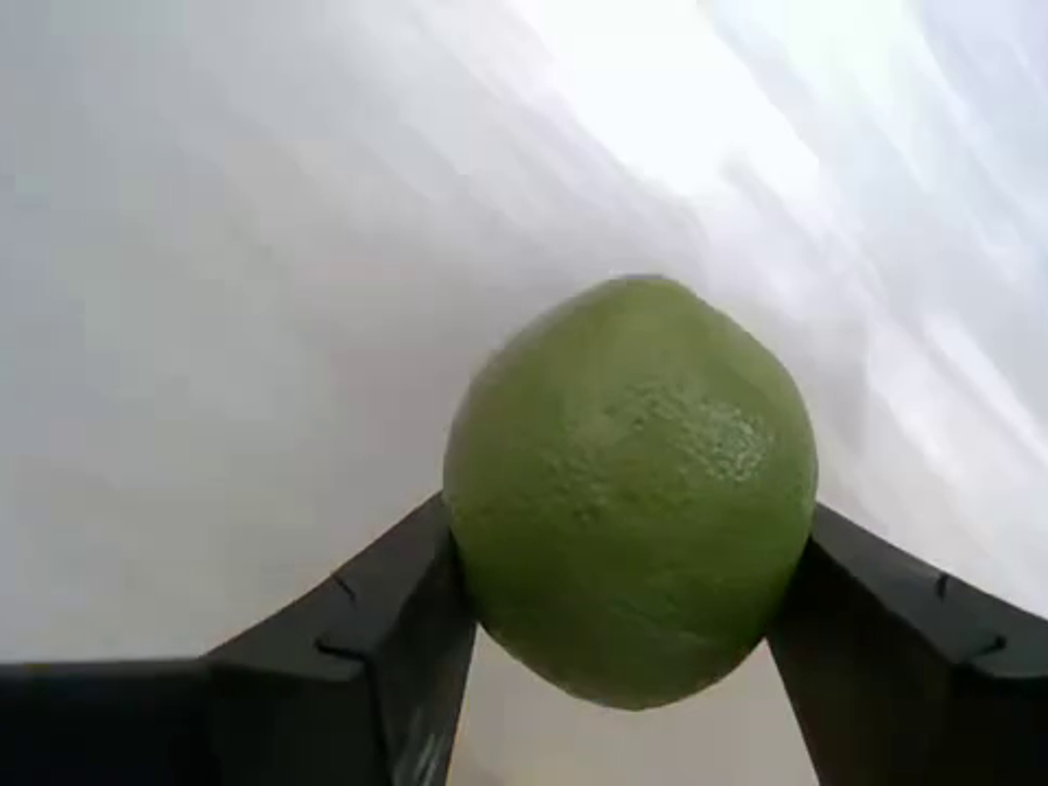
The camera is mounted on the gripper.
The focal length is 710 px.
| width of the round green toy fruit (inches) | 1.8 |
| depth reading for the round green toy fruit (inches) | 3.0 |
